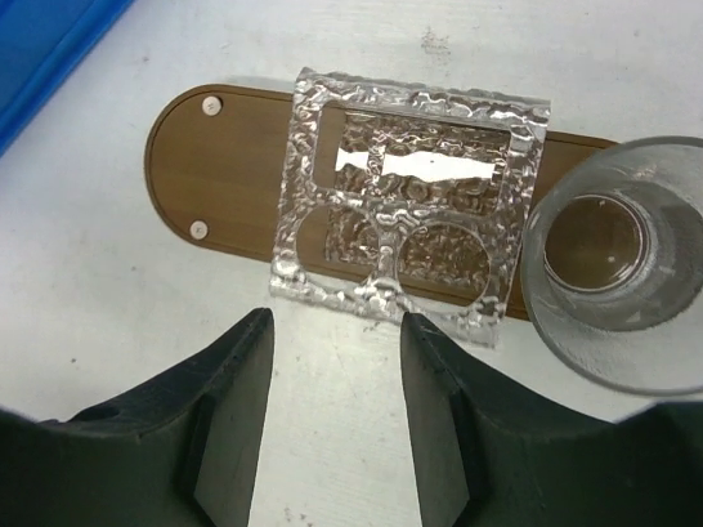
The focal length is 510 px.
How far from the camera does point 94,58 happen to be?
13.78 inches

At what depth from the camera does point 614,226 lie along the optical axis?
0.259 m

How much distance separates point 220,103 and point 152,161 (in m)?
0.059

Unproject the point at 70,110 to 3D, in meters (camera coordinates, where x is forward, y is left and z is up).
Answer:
(0.360, 0.203, 0.111)

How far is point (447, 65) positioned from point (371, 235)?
0.143 meters

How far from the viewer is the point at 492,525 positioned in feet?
0.210

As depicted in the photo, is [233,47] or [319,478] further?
[319,478]

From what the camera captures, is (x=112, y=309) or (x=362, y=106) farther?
(x=112, y=309)

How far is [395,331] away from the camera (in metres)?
0.323

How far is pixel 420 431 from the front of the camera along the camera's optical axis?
11.3cm

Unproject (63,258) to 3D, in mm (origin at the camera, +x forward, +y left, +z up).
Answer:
(377, 217, 4)

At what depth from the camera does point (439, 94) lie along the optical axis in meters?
0.195

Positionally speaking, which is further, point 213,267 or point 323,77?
point 213,267

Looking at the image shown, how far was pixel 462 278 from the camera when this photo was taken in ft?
0.671

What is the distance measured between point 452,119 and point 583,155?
0.103m

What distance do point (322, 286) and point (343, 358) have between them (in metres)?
0.125

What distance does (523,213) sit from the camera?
0.195m

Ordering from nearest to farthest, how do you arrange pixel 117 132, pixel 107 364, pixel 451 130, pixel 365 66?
pixel 451 130 < pixel 365 66 < pixel 117 132 < pixel 107 364

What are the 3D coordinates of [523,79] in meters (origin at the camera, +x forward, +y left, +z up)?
(0.287, -0.098, 0.105)

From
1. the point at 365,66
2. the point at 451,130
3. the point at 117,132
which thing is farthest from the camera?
the point at 117,132

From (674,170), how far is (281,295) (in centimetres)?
15.7

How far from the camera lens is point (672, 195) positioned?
0.195 meters

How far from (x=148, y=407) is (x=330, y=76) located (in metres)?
0.163
